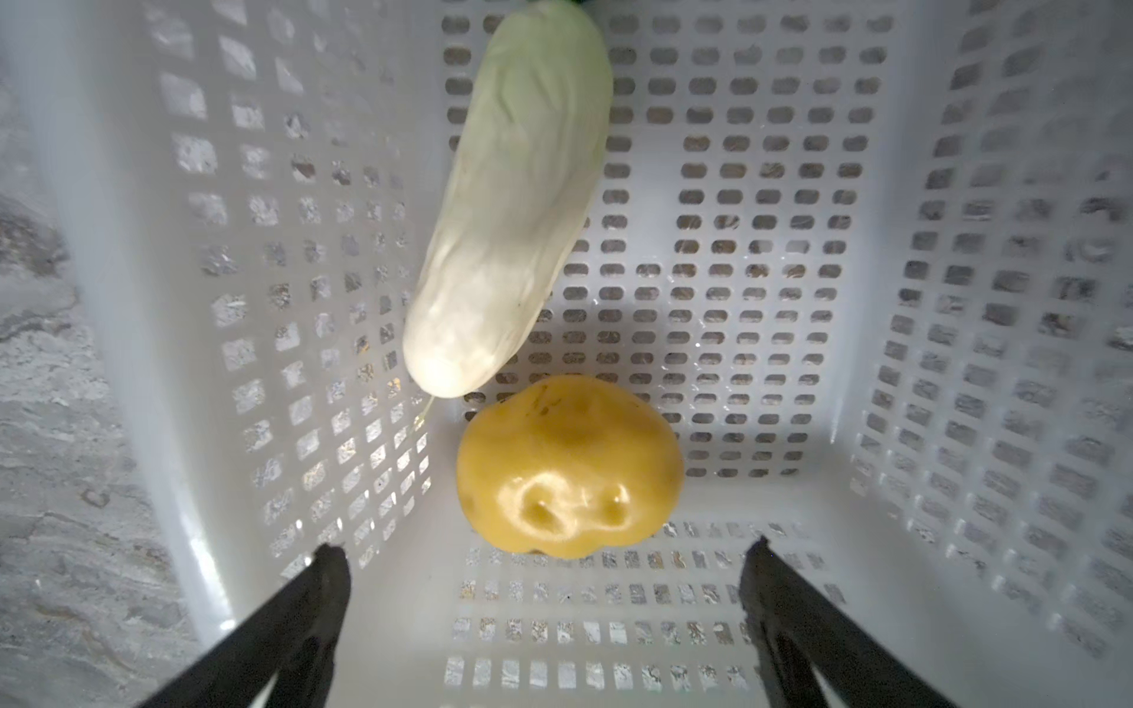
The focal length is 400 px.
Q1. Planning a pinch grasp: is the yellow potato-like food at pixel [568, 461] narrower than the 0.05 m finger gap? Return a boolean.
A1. false

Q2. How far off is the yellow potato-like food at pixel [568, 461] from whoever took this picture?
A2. 0.138 m

